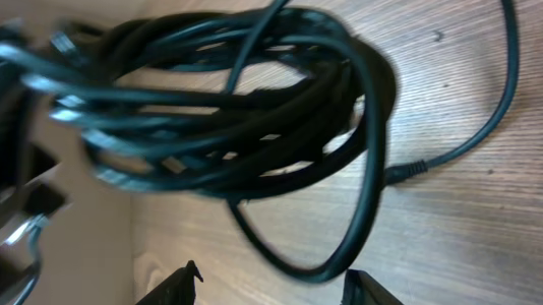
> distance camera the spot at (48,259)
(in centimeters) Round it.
Approximately 71 cm
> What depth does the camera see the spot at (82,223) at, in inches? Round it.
Approximately 30 in
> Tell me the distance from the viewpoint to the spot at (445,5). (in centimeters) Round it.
Approximately 23 cm
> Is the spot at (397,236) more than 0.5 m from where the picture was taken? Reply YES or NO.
NO
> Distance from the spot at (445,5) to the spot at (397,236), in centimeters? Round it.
Approximately 17 cm
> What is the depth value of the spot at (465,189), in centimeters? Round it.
Approximately 21 cm
